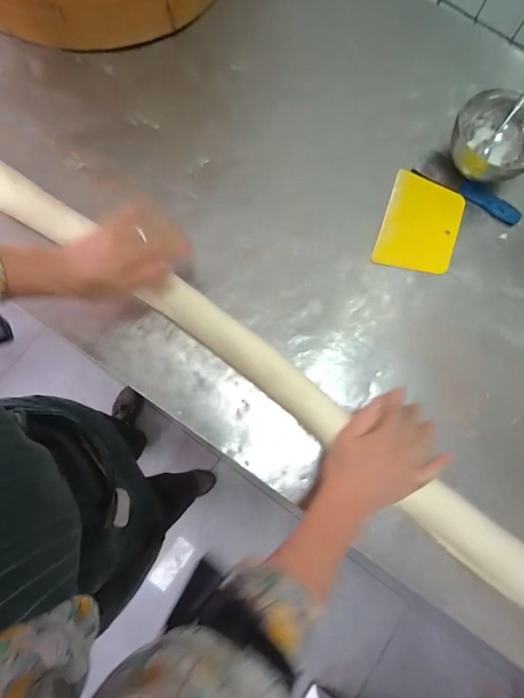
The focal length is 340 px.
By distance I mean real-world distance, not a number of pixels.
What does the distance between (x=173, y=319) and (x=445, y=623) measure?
144.1 cm

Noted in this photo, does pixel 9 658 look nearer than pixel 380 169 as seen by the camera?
Yes

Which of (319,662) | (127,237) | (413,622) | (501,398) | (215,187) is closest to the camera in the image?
(127,237)

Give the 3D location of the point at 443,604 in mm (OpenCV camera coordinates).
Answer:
(222, 317, 382)

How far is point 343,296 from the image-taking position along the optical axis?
48.3 centimetres

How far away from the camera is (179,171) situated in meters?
0.536

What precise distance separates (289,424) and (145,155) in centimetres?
60.6

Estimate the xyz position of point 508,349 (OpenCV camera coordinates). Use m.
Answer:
(0.337, 0.007, 0.461)

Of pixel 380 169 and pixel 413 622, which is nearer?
pixel 380 169

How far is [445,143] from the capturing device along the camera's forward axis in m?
0.551

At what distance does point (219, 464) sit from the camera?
1.148 m

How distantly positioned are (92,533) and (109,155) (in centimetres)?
53.0

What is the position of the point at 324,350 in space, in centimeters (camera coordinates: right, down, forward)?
(8.5, 0.8, 46.0)

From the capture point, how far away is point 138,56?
608 mm

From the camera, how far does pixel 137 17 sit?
57.1cm

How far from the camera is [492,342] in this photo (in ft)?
1.520

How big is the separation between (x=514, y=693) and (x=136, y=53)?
1939 millimetres

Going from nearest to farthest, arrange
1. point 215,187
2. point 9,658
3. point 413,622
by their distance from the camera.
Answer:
point 9,658 → point 215,187 → point 413,622

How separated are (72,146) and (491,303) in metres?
0.656

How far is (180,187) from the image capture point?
0.532 metres

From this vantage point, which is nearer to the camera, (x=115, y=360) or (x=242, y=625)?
(x=242, y=625)

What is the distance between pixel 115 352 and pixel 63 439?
12.4 centimetres

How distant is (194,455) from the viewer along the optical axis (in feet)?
3.747
